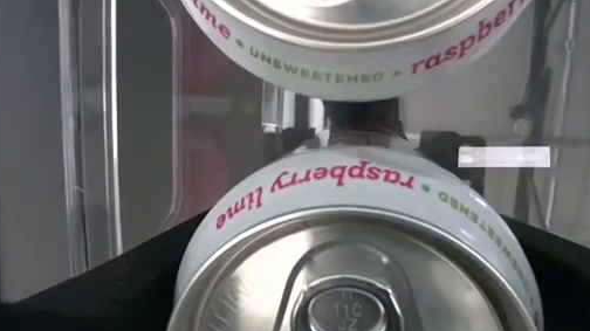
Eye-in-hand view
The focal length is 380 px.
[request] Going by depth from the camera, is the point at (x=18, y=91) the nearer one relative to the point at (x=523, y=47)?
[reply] no
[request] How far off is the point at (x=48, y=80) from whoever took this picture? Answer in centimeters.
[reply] 19.5 cm
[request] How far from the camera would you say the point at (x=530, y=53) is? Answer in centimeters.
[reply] 15.3 cm
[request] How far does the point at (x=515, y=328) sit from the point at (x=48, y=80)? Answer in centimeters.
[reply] 21.9 cm
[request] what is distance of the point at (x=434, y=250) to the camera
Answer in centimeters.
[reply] 6.3 cm
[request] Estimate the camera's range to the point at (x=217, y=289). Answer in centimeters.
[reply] 6.9 cm
